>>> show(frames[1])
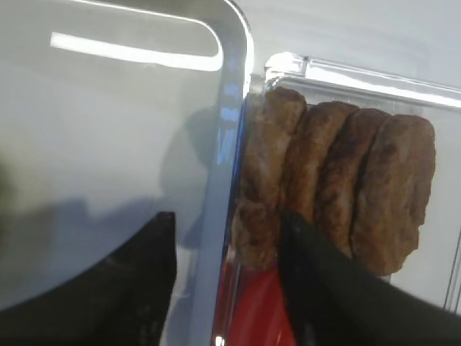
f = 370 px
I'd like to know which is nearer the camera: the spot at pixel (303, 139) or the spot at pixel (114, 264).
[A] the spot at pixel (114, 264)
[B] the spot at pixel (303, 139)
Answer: A
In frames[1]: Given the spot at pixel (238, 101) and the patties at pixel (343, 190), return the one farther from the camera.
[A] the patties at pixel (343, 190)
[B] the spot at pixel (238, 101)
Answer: B
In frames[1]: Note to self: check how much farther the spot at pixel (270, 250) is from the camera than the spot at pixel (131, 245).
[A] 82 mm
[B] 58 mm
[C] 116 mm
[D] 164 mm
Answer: A
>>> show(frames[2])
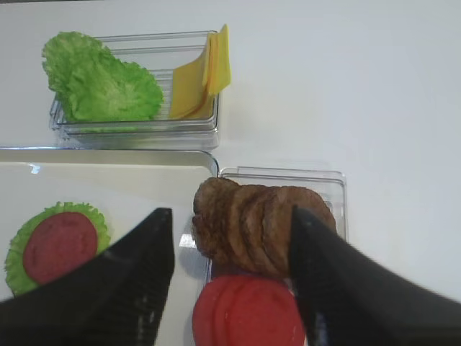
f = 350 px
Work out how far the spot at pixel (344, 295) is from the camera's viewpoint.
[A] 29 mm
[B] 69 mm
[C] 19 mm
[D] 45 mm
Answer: B
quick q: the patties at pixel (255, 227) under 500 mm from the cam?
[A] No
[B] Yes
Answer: B
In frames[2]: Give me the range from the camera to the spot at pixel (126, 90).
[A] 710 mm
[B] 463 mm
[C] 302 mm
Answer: B
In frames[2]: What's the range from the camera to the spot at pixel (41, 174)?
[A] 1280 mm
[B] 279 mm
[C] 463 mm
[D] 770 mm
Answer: C
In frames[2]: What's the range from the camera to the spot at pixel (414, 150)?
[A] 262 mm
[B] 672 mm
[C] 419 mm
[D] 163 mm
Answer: C
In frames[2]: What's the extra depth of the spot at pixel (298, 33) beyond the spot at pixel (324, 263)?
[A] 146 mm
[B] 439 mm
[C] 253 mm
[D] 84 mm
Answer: B
